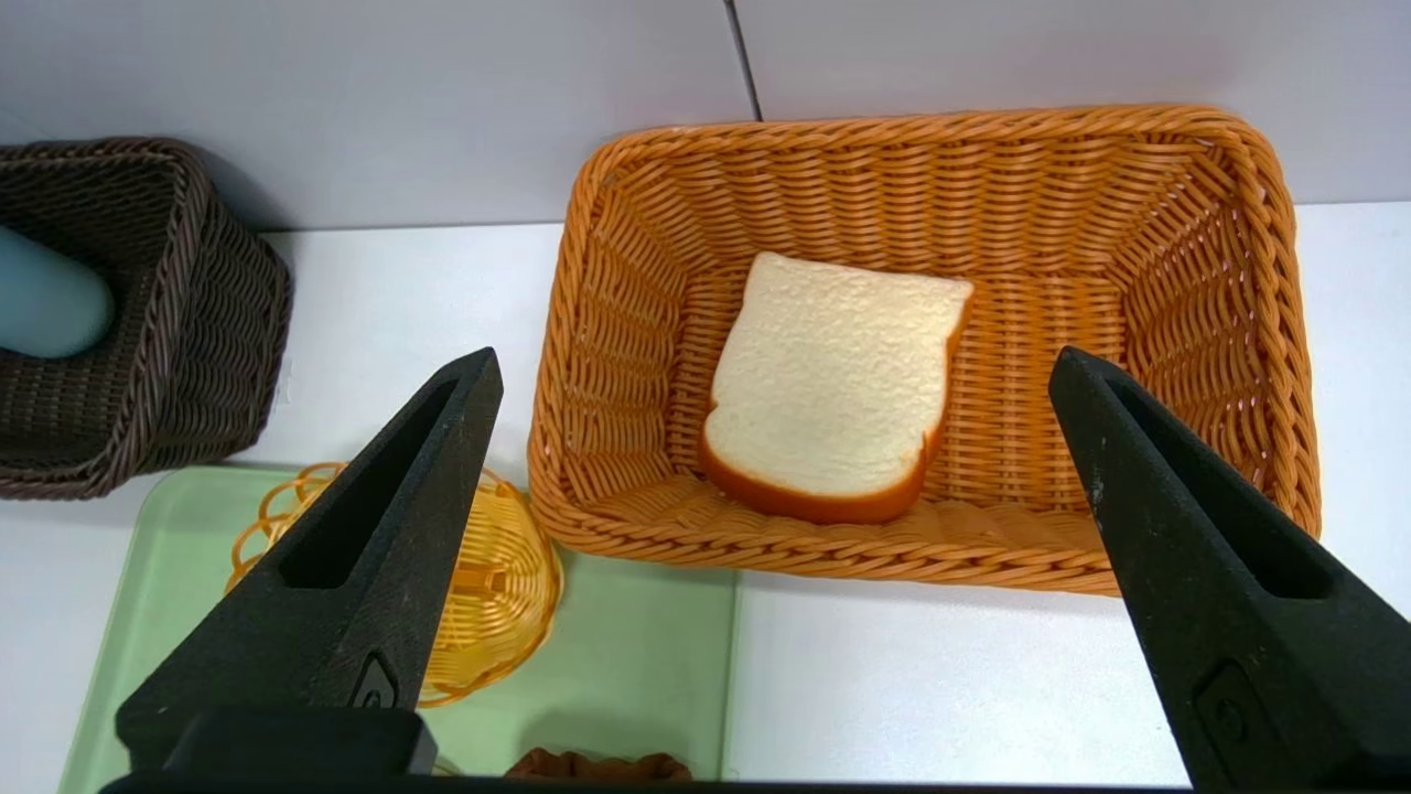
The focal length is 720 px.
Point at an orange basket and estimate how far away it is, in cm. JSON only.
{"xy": [1105, 211], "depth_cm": 32.5}
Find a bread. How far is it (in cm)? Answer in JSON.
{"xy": [820, 431], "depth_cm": 30.2}
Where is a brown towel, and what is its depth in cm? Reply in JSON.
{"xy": [541, 764], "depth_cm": 32.5}
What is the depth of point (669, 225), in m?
0.375
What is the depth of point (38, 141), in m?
0.409
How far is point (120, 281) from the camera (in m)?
0.506
